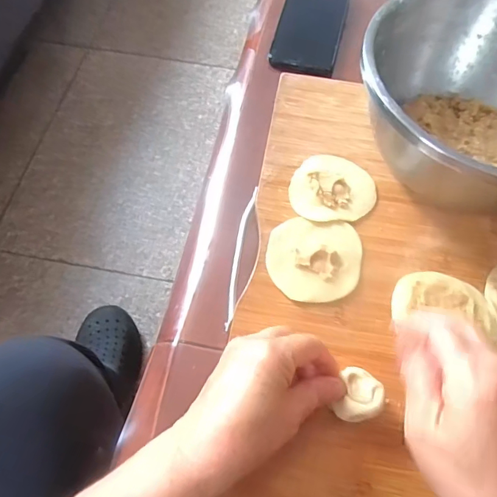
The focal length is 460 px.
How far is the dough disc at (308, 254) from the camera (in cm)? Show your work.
Endpoints: (265, 260), (362, 260)
Real size ≈ 8.1 cm
Size in the image = 362 - 265 = 97 px
Depth = focal length * real size / size in the image = 460 * 8.1 / 97 = 38.4 cm
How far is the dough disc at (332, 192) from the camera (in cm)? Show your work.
Endpoints: (288, 189), (376, 189)
Real size ≈ 8.1 cm
Size in the image = 376 - 288 = 88 px
Depth = focal length * real size / size in the image = 460 * 8.1 / 88 = 42.3 cm
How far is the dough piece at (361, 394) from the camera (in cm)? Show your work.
Endpoints: (356, 366), (356, 422)
Real size ≈ 3.9 cm
Size in the image = 422 - 366 = 56 px
Depth = focal length * real size / size in the image = 460 * 3.9 / 56 = 32.0 cm
